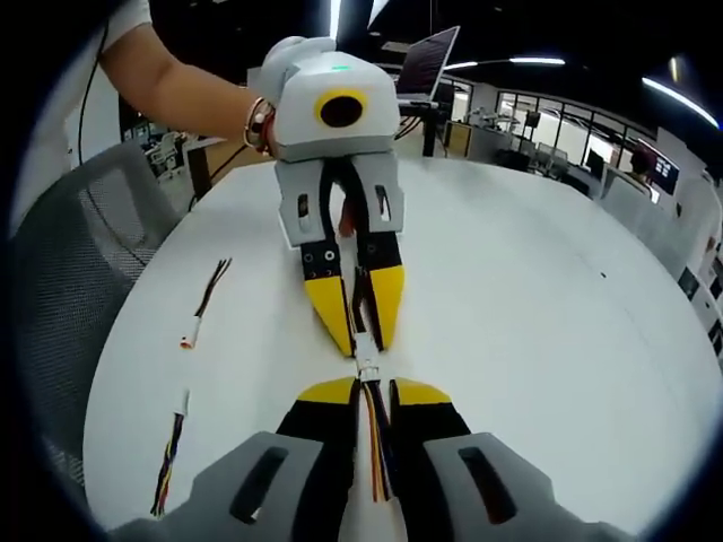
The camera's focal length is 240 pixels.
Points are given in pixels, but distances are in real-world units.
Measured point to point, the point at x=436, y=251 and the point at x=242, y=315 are 18.3 centimeters apart.
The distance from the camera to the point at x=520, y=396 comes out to 11.3 centimeters.
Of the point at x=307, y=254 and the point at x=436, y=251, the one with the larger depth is the point at x=436, y=251.
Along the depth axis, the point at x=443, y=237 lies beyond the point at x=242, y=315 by 9.5 centimeters.
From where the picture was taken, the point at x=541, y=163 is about 347.0 centimeters away.
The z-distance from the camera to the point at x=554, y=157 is 326.5 centimeters.
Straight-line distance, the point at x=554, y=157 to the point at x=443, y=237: 522.8 centimeters.
